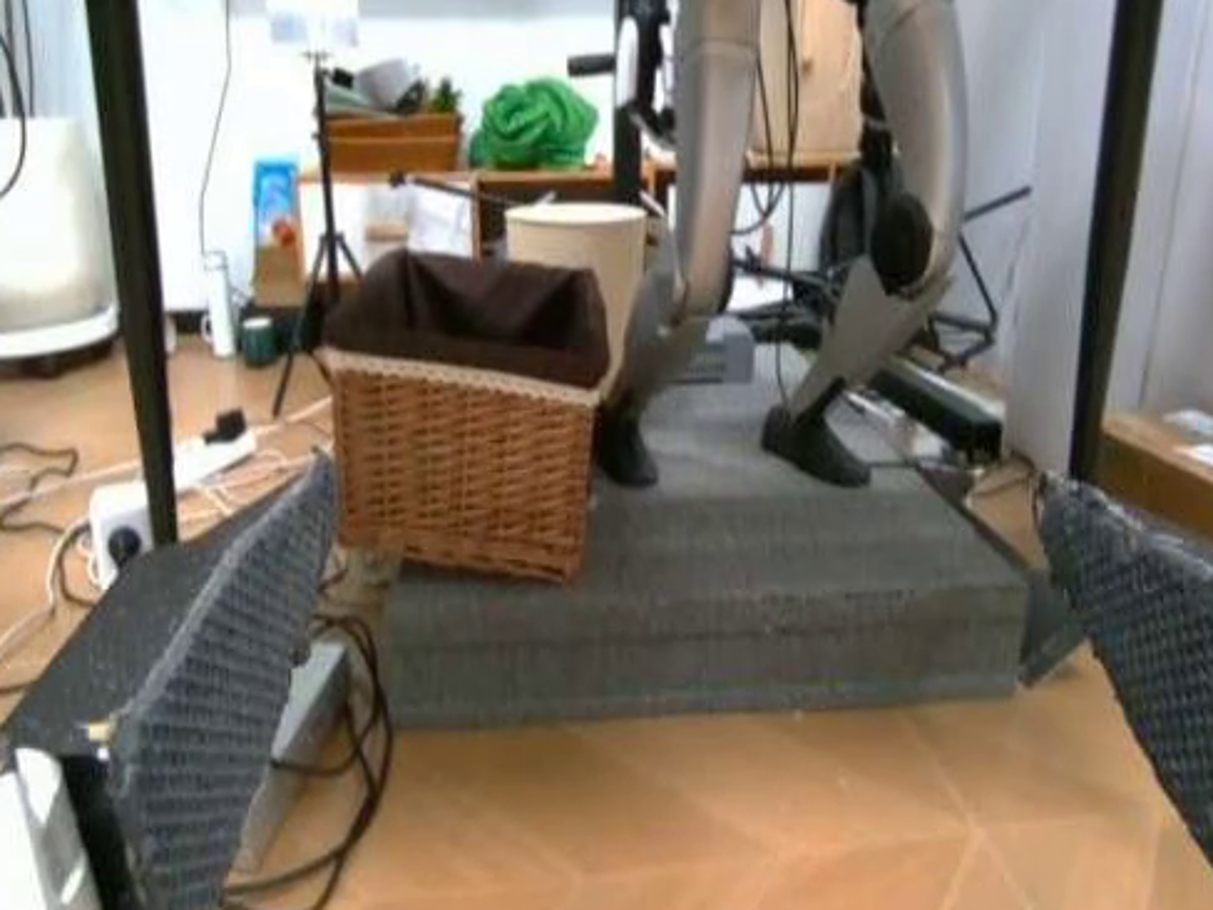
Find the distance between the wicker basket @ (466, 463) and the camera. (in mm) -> 928 mm
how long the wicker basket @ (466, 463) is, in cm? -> 28.8 cm
